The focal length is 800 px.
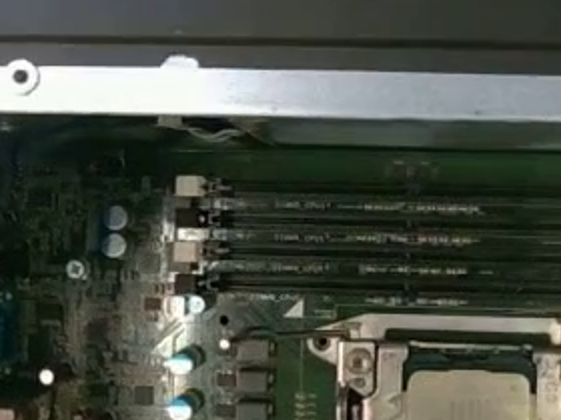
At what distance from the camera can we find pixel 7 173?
9.31 inches

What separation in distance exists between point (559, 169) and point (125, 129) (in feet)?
0.448

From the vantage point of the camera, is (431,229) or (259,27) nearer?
(259,27)

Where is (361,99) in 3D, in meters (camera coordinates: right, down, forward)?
(0.011, -0.016, 0.111)

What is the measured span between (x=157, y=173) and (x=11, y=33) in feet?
0.504

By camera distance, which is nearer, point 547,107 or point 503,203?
point 547,107

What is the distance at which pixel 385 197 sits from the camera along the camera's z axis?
0.259m

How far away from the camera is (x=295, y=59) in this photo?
0.367 ft

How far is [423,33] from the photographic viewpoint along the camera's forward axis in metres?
0.109

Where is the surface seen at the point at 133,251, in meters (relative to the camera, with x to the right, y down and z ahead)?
(-0.049, 0.014, 0.270)

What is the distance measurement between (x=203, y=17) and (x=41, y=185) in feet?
0.583

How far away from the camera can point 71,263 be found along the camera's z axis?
271 millimetres

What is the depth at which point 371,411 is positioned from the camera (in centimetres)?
25.3

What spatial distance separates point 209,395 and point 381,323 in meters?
0.062

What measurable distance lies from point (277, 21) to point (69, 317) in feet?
0.616

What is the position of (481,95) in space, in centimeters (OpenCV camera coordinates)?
(2.8, -1.6, 10.9)

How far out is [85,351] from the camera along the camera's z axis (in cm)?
27.3

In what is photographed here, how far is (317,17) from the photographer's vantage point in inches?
4.36

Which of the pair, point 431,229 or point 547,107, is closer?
point 547,107

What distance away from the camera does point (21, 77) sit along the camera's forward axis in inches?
4.62

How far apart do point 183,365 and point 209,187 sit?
5.9 cm
